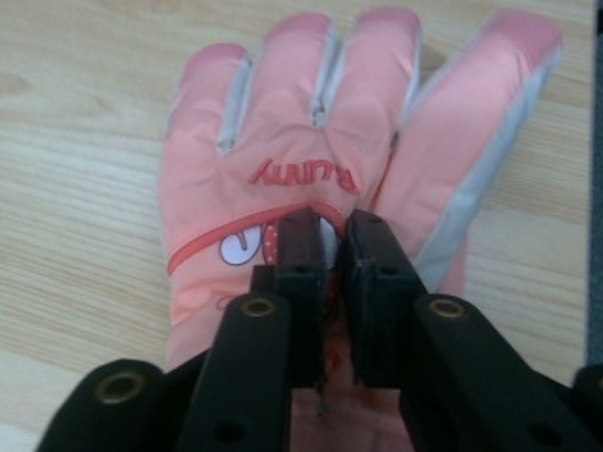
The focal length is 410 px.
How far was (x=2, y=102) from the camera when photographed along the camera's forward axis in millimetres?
157

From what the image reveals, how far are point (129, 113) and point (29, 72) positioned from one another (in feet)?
0.15

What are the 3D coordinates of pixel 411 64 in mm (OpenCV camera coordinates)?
(35, -52, 133)

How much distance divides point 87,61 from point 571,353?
0.696 ft

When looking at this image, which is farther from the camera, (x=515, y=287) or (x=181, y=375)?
(x=515, y=287)

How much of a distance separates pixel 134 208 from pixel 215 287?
6.5 cm

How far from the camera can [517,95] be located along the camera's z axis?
0.12m

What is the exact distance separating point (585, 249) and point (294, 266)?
4.93 inches

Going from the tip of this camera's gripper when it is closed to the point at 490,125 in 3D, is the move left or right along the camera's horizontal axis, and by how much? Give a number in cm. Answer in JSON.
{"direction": "right", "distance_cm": 4.7}

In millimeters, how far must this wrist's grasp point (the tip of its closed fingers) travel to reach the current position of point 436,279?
35

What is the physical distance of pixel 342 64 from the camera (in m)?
0.14

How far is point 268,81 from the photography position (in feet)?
0.44

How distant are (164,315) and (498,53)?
0.13 m

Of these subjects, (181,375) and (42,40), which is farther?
(42,40)

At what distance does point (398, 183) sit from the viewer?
4.56 inches

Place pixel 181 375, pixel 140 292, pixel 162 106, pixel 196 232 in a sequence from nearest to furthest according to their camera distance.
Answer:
pixel 181 375 < pixel 196 232 < pixel 140 292 < pixel 162 106

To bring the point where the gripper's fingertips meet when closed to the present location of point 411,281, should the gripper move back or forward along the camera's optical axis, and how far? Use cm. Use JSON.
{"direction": "back", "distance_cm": 3.6}

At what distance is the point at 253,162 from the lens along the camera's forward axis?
0.11 metres

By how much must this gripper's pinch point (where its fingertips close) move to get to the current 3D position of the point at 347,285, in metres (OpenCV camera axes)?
(0.005, 0.007, -0.020)

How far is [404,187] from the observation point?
0.12 meters

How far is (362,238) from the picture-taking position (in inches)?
3.60

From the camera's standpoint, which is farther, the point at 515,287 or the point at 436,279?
the point at 515,287

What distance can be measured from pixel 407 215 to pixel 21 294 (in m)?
0.13

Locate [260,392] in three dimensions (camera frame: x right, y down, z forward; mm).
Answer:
(-5, 21, 53)

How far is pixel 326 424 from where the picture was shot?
0.298 ft

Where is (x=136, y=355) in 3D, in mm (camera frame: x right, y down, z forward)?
(-53, 41, 129)

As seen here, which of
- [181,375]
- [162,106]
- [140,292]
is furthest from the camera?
[162,106]
